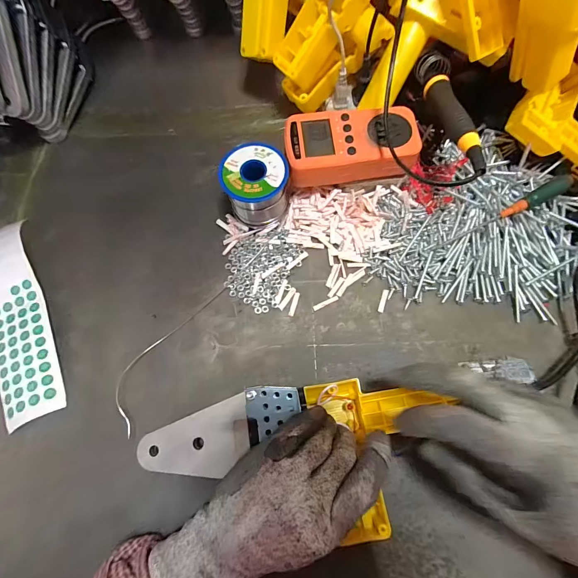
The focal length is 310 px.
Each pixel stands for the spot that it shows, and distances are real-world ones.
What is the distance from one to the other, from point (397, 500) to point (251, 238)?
27.6 cm

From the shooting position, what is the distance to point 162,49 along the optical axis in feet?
1.47

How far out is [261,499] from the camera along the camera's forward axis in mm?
203

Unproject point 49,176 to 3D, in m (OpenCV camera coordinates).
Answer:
(-0.284, -0.134, 0.373)

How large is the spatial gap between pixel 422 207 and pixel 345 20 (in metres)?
0.20

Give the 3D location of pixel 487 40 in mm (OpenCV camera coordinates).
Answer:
(179, -224, 283)

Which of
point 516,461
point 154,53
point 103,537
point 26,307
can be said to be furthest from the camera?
point 154,53

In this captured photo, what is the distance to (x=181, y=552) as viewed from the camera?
213mm

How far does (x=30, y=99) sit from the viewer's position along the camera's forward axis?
1.127 feet

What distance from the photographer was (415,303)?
31.6cm

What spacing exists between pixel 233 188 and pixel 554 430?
28.6 centimetres

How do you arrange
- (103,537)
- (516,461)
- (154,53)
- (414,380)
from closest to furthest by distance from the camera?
(516,461)
(414,380)
(103,537)
(154,53)

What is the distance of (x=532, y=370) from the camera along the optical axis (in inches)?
11.55

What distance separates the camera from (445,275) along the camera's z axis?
321mm

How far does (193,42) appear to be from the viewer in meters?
0.45

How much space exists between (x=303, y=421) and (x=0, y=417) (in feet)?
0.94

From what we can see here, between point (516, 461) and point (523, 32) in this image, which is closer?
point (516, 461)

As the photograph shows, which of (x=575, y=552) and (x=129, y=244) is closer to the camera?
(x=575, y=552)

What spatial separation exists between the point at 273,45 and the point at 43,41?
0.26m

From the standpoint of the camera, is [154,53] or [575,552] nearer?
[575,552]

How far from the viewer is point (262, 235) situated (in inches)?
13.31

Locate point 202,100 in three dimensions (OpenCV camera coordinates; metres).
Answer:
(-0.112, -0.246, 0.410)

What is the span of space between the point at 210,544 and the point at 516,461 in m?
0.20
